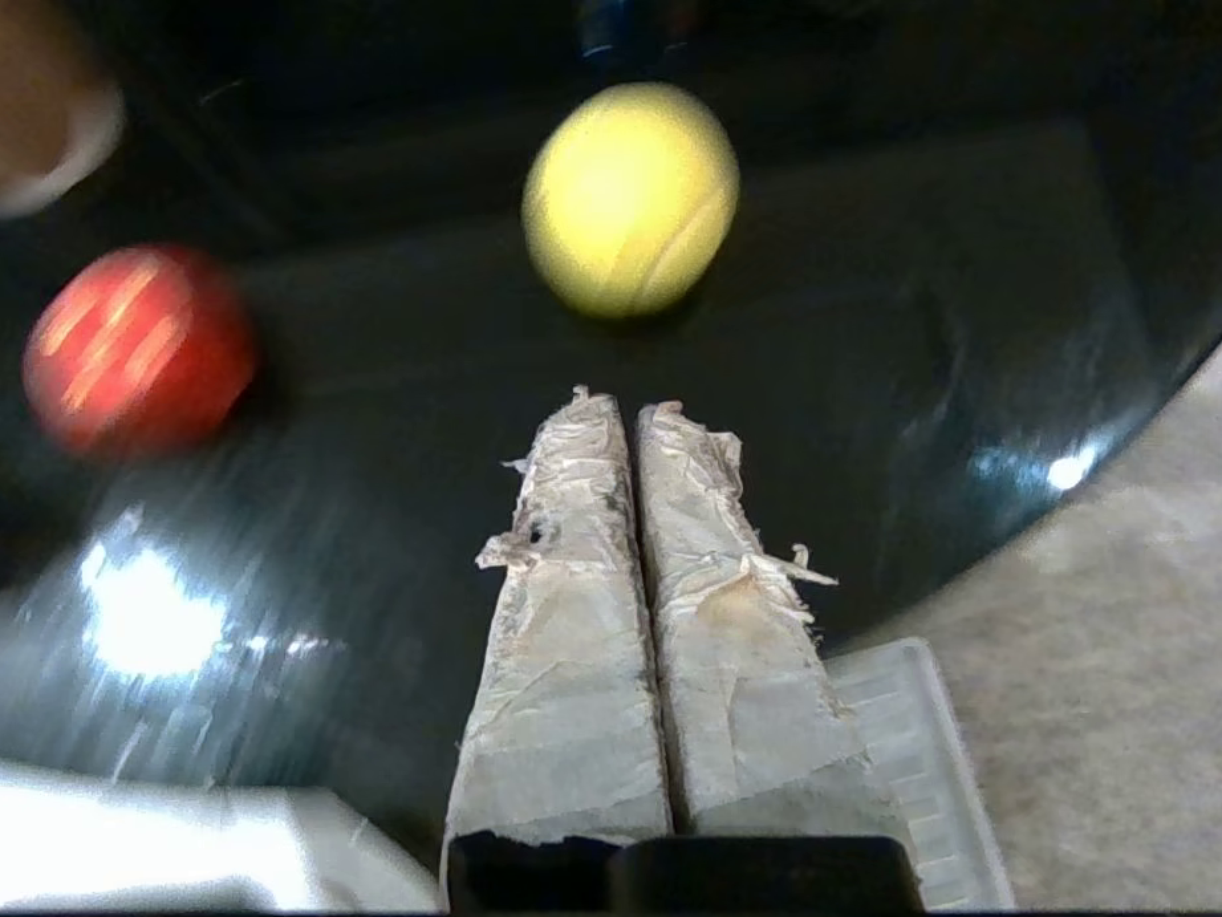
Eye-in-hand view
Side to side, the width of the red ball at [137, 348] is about 0.10 m.
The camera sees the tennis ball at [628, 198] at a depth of 0.27 m.
